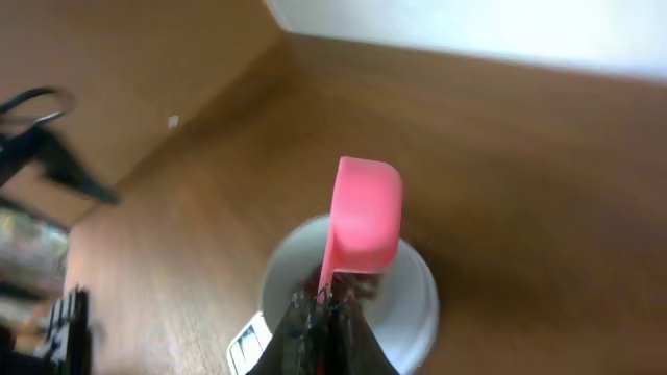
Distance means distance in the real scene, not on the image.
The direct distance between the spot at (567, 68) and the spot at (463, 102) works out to 12.0 cm.
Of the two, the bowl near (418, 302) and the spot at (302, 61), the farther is the spot at (302, 61).
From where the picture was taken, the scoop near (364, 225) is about 10.8 cm away.
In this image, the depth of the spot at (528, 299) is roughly 27.2 cm.
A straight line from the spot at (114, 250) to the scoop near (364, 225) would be 74.5 cm long.
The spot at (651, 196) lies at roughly 27.5 cm from the camera.
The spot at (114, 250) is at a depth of 68.7 cm.
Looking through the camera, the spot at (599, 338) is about 23.6 cm away.
